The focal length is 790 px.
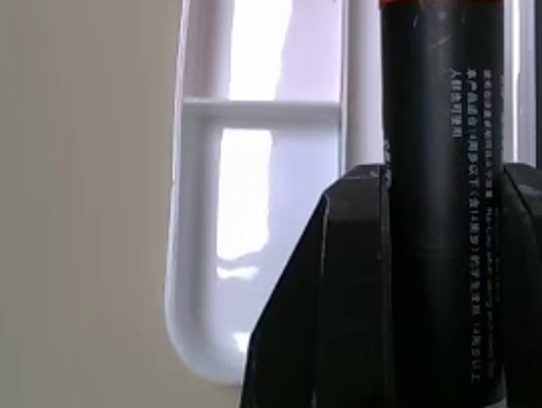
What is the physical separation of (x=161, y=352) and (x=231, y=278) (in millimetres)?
23

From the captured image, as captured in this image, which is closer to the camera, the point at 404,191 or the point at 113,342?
the point at 404,191

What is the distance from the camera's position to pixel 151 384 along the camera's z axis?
0.619 ft

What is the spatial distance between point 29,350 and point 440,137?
0.121 meters

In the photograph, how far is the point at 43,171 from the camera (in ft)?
0.636

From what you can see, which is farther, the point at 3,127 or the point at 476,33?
the point at 3,127

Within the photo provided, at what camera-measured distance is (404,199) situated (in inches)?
4.36

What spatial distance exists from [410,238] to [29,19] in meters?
0.126

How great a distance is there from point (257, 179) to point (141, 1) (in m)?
0.053

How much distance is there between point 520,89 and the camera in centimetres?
17.9

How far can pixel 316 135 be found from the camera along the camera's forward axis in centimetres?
18.8

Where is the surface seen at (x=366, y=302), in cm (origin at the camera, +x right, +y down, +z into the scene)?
(1.1, 1.1, 8.9)

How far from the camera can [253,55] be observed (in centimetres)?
19.1

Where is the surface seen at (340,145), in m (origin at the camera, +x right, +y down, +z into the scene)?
(0.016, -0.014, 0.186)

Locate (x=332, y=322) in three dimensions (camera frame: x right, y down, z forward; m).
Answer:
(0.007, 0.013, 0.087)

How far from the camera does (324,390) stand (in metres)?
0.080

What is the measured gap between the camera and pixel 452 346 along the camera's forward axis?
0.354 feet

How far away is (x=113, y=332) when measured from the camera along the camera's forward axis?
0.624ft

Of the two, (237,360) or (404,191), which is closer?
(404,191)

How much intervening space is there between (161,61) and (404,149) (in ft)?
0.324
